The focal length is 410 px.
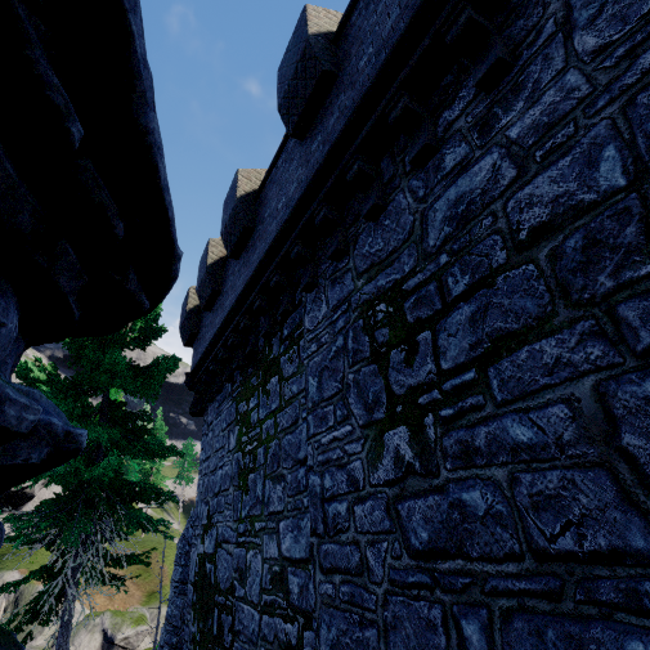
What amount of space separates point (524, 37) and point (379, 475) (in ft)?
14.6

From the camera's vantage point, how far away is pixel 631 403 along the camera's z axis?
2.56m

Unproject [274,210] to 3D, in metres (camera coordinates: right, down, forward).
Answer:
(-1.03, -2.34, 8.11)

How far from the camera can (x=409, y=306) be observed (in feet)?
14.9

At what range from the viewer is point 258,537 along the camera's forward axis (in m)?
7.43

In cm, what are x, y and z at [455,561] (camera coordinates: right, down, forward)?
(103, 189, 354)

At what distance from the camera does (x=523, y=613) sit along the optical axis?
2.98 m

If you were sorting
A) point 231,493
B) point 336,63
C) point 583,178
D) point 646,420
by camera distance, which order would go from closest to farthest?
point 646,420 < point 583,178 < point 336,63 < point 231,493

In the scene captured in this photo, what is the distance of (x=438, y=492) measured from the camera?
3808mm

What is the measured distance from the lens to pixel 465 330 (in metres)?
3.79

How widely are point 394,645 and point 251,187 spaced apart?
887 cm

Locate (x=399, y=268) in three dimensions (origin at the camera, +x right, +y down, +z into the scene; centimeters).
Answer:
(85, -68, 483)

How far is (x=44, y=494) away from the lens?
54.6 meters

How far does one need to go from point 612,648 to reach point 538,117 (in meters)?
3.60

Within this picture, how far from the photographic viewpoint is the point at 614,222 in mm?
2767

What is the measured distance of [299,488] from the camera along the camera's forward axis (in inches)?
247

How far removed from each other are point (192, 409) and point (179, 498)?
68.7m

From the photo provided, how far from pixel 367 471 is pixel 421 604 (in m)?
1.31

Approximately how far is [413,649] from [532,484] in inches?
77.5

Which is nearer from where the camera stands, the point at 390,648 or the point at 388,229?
the point at 390,648

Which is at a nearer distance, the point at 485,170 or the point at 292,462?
the point at 485,170

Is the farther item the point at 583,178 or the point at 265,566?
the point at 265,566

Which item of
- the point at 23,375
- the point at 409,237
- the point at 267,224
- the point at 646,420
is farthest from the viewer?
the point at 23,375
